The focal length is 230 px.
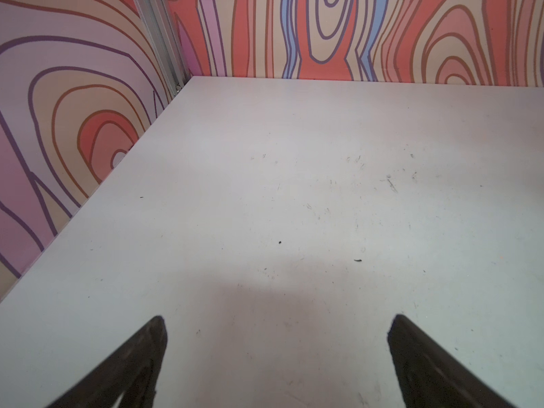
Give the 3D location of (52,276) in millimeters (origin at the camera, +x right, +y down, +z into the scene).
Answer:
(-182, 56, 195)

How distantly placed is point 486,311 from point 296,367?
0.13 m

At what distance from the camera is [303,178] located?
0.782 feet

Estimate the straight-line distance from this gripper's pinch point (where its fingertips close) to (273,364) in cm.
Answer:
6.8

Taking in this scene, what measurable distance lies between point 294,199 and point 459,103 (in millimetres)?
274

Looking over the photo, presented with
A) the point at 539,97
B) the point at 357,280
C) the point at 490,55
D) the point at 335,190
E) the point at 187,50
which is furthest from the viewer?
the point at 187,50

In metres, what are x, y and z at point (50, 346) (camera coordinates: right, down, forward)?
(-0.153, 0.092, 0.164)

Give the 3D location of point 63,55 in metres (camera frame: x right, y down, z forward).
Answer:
(-0.239, -0.159, 0.266)

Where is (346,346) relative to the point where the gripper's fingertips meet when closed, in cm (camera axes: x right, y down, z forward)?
(4.7, 3.7, 5.2)

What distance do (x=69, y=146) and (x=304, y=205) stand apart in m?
0.29

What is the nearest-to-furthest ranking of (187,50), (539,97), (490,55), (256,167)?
(256,167) < (539,97) < (490,55) < (187,50)

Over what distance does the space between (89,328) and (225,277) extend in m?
0.10

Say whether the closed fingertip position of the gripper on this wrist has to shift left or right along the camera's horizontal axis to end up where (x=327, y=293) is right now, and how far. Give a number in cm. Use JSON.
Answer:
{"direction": "right", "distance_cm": 3.9}

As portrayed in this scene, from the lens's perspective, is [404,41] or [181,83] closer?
[404,41]

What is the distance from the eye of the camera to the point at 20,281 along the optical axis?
195 millimetres

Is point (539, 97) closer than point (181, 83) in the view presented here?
Yes

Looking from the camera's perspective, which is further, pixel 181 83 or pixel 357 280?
pixel 181 83

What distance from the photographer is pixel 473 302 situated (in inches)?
6.12

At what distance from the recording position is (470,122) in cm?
27.5

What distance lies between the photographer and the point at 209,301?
6.77 inches

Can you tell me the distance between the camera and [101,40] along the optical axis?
12.05 inches

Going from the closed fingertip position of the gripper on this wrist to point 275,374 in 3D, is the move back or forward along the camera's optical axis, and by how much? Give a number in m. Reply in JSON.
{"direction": "forward", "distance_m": 0.048}

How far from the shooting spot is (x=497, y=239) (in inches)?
7.13

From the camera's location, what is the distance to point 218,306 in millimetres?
170

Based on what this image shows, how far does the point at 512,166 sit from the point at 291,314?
0.874 ft

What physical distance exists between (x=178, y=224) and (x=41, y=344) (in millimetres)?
115

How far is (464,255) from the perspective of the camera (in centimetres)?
17.6
